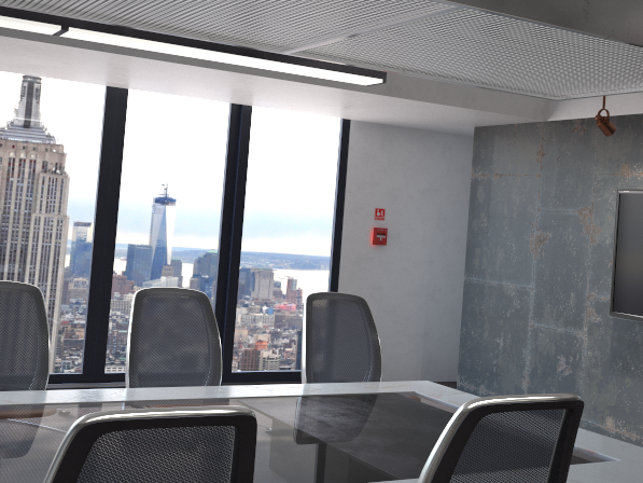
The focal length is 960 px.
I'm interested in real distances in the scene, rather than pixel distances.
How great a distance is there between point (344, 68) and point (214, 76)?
4.57 ft

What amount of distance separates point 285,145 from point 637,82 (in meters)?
4.88

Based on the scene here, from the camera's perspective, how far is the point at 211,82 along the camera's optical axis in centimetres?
722

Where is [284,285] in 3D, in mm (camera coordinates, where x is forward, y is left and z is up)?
(9007, 341, -405)

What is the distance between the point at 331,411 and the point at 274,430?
50 cm

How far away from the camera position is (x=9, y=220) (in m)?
7.85

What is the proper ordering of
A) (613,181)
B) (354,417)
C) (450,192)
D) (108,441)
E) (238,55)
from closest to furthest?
(108,441) → (354,417) → (238,55) → (613,181) → (450,192)

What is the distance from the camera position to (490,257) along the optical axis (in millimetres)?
8576

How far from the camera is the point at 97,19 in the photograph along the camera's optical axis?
3.85m

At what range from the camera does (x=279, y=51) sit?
4243mm

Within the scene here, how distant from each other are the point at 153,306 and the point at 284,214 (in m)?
4.28

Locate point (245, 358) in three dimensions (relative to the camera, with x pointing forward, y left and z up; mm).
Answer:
(8854, 697, -1064)

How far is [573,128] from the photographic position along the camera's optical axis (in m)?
7.71

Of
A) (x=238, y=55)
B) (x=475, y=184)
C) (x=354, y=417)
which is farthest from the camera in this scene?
(x=475, y=184)

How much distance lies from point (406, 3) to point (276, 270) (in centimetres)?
590

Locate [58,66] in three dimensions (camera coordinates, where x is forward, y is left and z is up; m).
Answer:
(6.99, 1.92, 1.28)

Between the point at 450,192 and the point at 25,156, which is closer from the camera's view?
the point at 25,156

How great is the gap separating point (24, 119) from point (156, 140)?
1.13m

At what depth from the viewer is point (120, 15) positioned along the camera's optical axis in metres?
3.80

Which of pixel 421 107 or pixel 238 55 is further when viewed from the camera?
pixel 421 107

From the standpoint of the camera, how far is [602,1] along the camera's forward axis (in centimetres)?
337

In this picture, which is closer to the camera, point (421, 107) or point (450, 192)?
point (421, 107)

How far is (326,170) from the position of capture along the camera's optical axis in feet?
30.1
